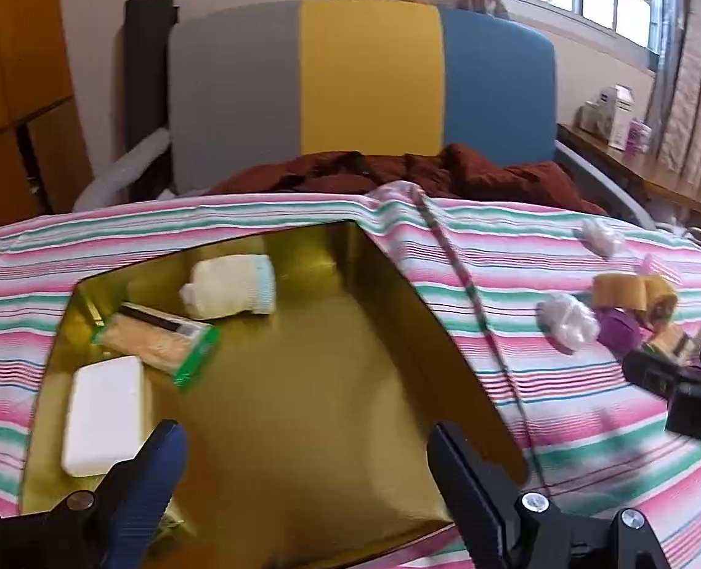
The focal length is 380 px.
How far away does pixel (2, 333) sit from the point where this was shot in cm? Digits only.
Answer:
29.0
Looking at this photo, would you say pixel (435, 459) is nearer to the camera than pixel (71, 457)?
Answer:
Yep
Estimate how far from the lens pixel (80, 501) is. [cm] Digits only.
Answer:
6.1
Tell me the distance between the camera and pixel (271, 128). [cm] Digits only.
Answer:
94.5
Depth reading at pixel (18, 165) in cm? Digits only.
Answer:
78.1
